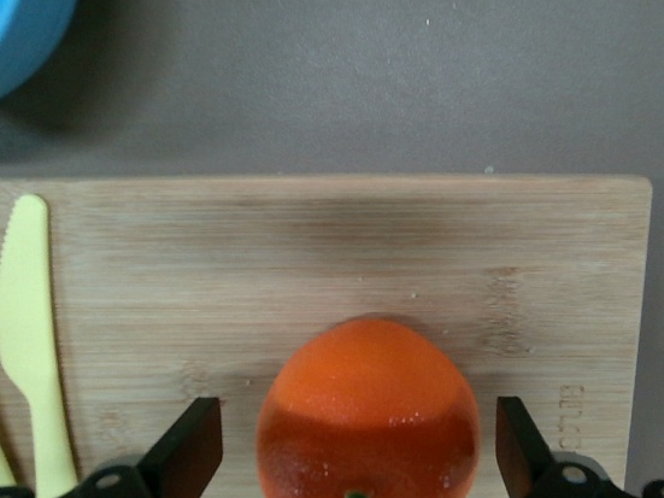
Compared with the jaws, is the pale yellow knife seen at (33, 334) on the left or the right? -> The pale yellow knife seen at (33, 334)? left.
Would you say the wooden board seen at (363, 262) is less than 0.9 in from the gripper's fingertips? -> no
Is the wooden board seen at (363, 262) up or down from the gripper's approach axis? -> You'd move up.
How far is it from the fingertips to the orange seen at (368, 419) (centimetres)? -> That's about 3 cm.
